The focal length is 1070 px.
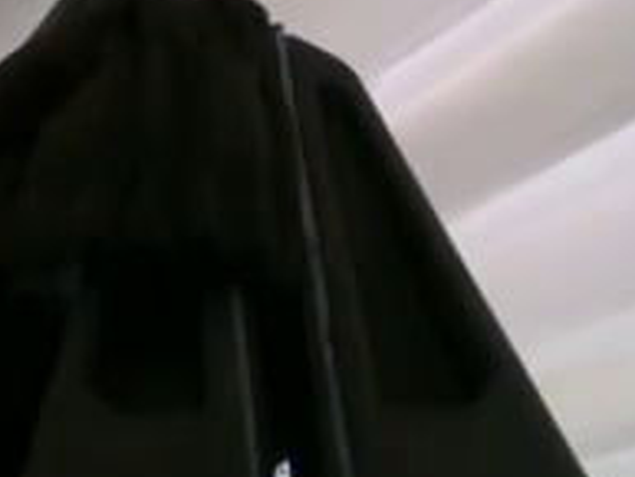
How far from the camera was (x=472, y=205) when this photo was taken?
2.918 feet

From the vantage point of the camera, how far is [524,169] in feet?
2.764

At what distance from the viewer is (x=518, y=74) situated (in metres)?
0.803

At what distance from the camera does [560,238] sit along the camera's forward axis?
37.08 inches
